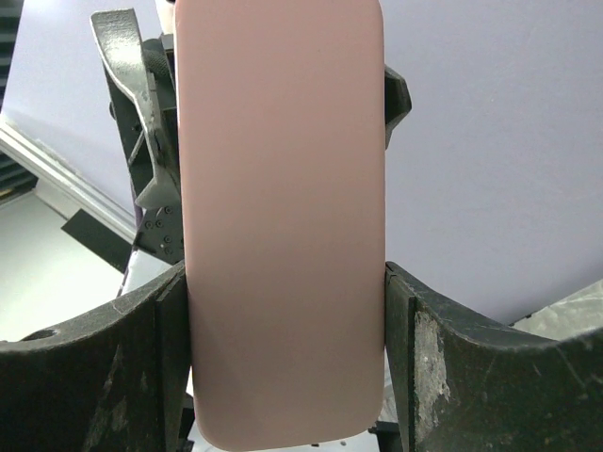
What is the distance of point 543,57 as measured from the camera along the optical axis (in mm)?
402

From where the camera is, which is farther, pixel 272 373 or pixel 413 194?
pixel 413 194

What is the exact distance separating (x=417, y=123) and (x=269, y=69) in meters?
0.40

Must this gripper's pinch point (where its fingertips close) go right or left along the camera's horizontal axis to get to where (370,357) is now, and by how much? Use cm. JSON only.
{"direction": "right", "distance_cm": 2.5}

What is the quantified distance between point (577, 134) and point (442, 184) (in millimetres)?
162

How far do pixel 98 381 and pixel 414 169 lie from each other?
19.23 inches

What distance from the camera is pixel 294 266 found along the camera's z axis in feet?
0.41

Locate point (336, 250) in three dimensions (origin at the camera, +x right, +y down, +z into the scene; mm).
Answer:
(10, 9, 125)

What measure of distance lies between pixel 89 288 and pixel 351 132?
2.85m

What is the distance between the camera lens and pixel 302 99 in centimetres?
12.0

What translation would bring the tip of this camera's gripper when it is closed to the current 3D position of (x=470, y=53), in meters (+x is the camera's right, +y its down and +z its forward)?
(0.188, -0.211, 0.269)

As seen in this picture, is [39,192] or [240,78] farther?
[39,192]

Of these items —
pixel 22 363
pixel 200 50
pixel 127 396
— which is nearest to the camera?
pixel 22 363

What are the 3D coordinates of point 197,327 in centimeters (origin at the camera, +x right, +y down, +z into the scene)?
(-3.7, 3.4, 12.1)

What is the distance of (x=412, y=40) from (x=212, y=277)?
41.3cm

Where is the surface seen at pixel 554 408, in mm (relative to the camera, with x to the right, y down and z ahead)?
(32, 24, 48)

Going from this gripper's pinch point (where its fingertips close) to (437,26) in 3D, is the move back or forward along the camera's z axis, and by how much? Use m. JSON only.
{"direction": "forward", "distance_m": 0.264}

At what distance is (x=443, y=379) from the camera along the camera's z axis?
79 millimetres

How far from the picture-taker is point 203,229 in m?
0.12

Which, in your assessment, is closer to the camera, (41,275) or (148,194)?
(148,194)

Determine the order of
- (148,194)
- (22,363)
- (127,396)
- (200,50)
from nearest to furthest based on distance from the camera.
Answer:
(22,363), (127,396), (200,50), (148,194)

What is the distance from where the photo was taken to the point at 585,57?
39.2cm

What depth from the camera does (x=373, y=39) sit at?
0.12 m

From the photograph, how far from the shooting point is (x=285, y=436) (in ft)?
0.41

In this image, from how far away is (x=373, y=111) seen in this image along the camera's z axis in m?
0.12

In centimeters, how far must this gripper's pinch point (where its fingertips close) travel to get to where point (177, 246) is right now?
16.3

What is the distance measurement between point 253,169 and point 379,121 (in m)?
0.04
